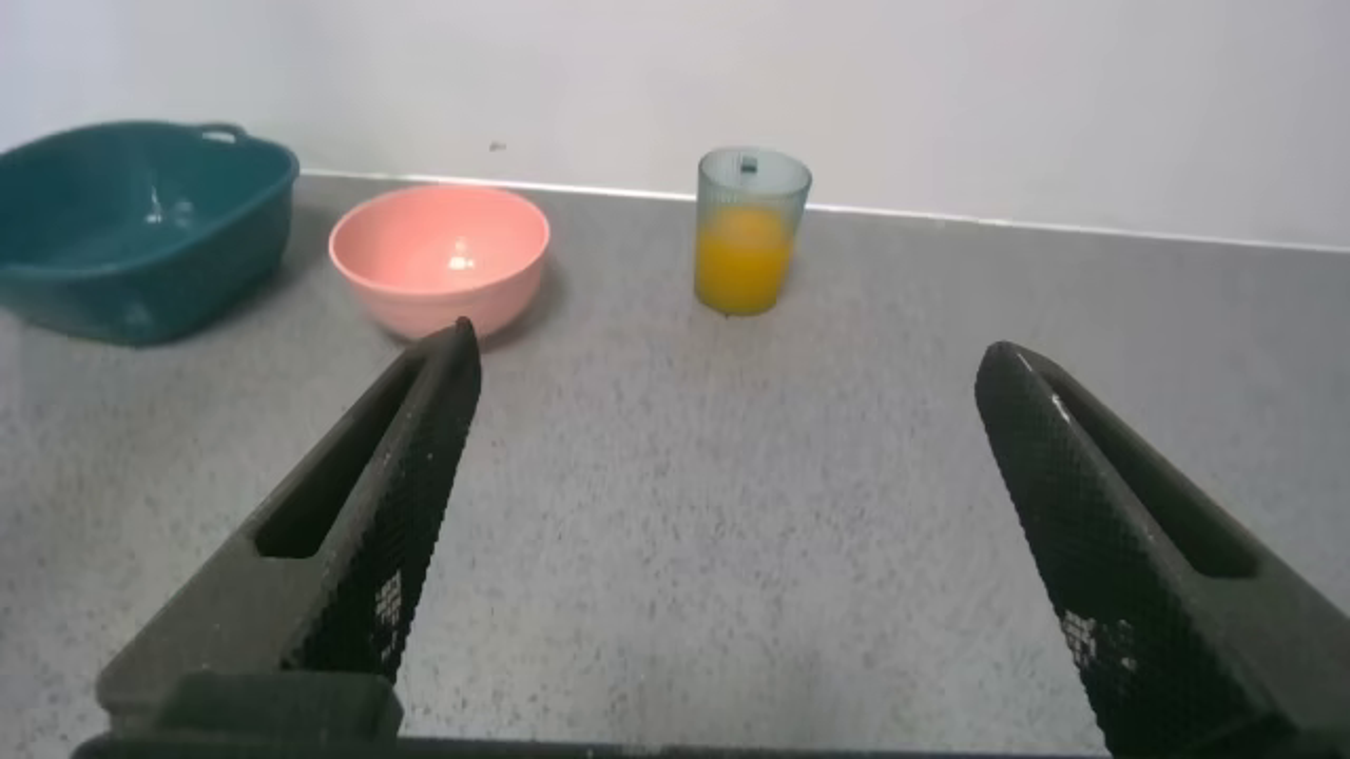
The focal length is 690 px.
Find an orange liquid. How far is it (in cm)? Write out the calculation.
Pixel: (743, 256)
Edges: (697, 260), (787, 260)
Span in the image = 787 - 697 = 90 px
Actual span ≈ 6.9 cm
Depth = focal length × actual span / span in the image = 690 × 6.9 / 90 = 52.9 cm
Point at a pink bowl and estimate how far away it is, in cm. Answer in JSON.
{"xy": [437, 245], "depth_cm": 53.7}
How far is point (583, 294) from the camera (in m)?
0.560
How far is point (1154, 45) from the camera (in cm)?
59.9
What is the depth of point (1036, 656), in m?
0.343
